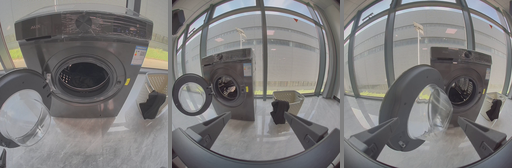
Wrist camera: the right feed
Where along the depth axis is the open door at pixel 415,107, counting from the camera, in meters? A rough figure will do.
~0.21 meters
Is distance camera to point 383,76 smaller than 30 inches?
no
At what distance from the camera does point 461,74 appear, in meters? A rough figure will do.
~0.48 meters
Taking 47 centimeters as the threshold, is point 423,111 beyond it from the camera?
no
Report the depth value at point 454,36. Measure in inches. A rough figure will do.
~36 inches
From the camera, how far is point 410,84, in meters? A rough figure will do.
~0.18 meters
